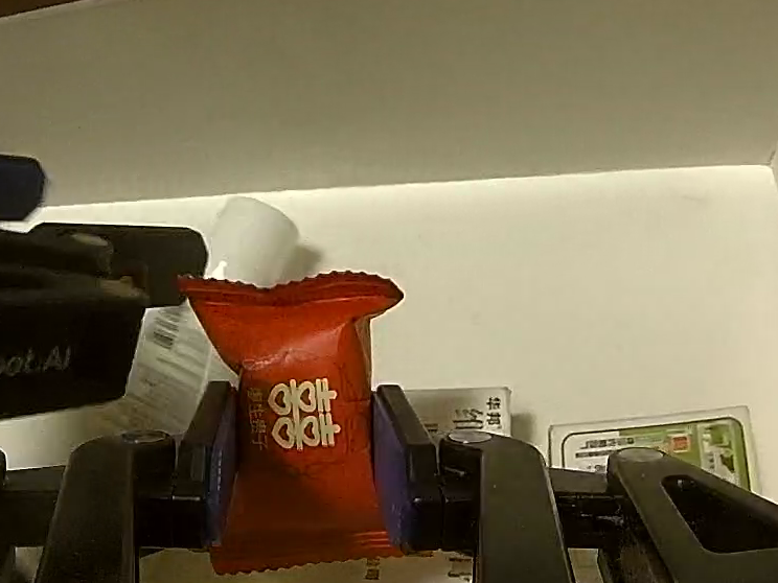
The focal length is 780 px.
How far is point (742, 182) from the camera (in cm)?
24.6
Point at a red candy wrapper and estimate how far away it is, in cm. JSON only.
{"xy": [298, 414], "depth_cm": 13.3}
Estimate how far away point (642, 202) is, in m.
0.25
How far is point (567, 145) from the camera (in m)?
0.25
